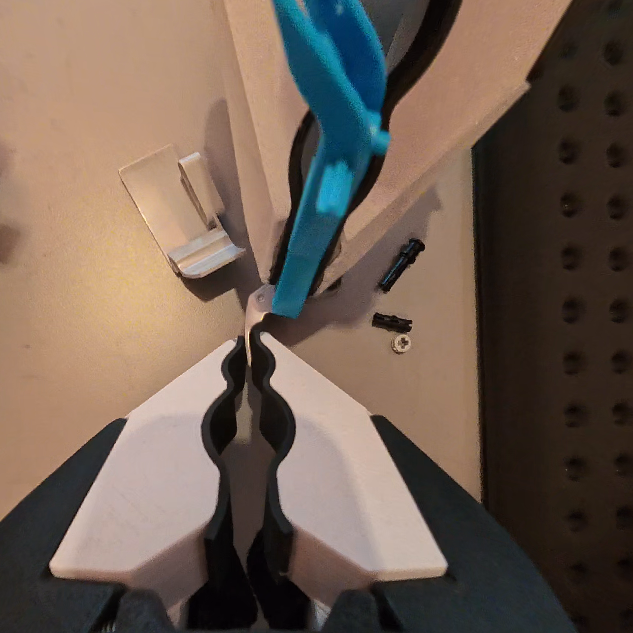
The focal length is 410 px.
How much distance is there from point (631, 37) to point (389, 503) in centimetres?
23.4

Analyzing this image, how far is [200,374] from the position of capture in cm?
10.5

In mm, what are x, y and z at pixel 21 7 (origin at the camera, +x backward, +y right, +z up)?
(-155, -111, 111)

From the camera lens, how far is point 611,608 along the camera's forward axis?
0.175 meters

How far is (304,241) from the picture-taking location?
0.094 m

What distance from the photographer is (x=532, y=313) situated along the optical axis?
0.608 ft

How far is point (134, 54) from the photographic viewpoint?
0.546 ft

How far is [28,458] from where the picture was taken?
0.129 metres

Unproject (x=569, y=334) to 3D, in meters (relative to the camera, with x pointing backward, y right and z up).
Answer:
(-0.187, 0.100, -0.011)

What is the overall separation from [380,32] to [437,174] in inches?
5.03

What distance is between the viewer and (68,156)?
152 mm

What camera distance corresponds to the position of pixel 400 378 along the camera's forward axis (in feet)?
0.600

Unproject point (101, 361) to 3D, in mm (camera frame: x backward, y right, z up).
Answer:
(-144, -83, -18)

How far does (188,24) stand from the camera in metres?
0.176

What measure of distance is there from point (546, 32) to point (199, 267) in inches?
4.11

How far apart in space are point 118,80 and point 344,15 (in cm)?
13.9
